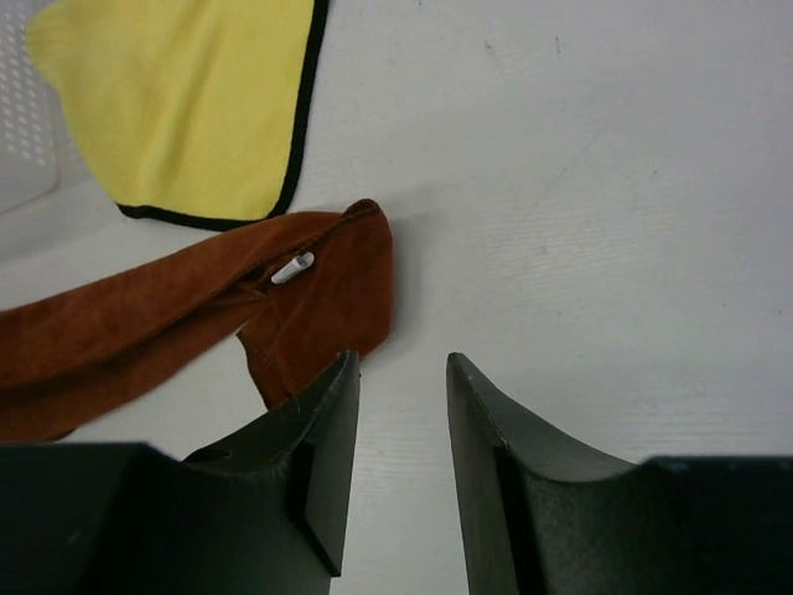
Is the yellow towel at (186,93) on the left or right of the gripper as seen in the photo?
left
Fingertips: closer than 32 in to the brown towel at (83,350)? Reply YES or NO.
YES
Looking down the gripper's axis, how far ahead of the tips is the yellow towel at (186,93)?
11.4 in
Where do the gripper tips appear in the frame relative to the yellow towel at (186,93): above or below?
below
